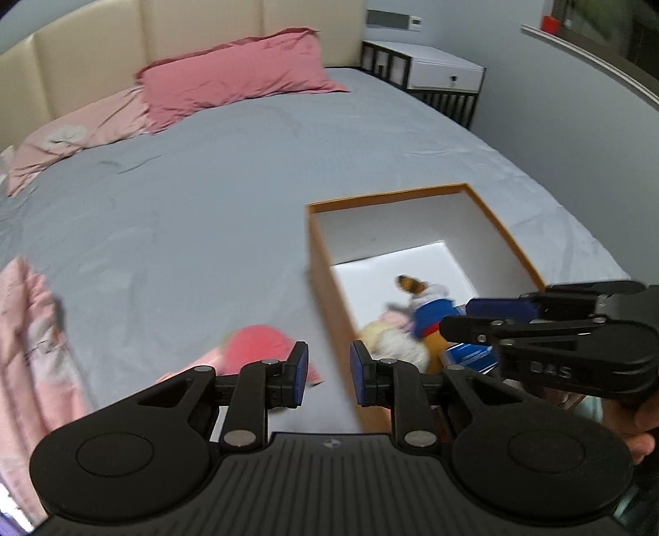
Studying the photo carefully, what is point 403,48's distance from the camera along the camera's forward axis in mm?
1102

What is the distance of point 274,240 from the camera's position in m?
0.457

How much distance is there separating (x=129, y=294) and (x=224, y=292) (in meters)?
0.155

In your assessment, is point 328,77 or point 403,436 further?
point 328,77

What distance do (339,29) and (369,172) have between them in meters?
0.991

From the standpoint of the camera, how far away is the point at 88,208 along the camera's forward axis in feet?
1.675

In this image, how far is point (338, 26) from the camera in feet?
3.368

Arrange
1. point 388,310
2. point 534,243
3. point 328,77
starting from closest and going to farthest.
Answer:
point 388,310, point 534,243, point 328,77

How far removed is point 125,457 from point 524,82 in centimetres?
168.1

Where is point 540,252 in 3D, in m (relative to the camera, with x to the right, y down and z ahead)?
(0.383, -0.041, 0.467)

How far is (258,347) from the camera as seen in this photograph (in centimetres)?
26.5

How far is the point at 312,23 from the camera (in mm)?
979

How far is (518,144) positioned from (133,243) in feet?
5.224

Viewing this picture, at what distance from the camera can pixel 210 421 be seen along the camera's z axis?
77 mm

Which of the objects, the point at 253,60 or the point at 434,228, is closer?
the point at 434,228

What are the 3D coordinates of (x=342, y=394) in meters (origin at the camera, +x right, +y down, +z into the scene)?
(0.012, 0.129, 0.315)

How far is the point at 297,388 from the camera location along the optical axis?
10.1 centimetres

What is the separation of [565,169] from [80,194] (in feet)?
5.833

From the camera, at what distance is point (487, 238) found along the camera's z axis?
36.6 centimetres

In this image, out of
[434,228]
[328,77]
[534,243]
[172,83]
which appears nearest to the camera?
[434,228]

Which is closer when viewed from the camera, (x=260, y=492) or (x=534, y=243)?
(x=260, y=492)

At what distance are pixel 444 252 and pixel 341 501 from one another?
1.432ft

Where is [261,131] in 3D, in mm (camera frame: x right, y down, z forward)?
(-175, -360, 701)
